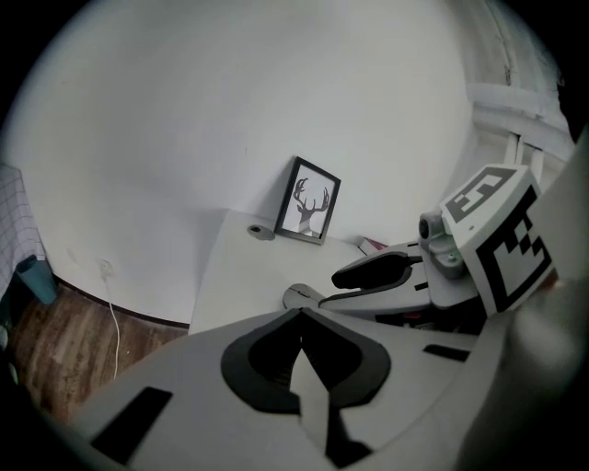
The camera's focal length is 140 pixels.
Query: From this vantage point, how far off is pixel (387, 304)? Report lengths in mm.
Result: That's 82 mm.
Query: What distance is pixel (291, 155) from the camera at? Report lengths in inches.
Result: Somewhere near 12.6 in.
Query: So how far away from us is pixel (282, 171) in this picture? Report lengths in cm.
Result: Close to 33.7 cm.
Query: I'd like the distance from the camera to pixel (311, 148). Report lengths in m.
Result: That's 0.325 m.
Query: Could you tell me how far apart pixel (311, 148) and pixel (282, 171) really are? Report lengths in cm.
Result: Straight line: 9.9 cm.
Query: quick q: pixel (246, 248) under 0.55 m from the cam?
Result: Yes
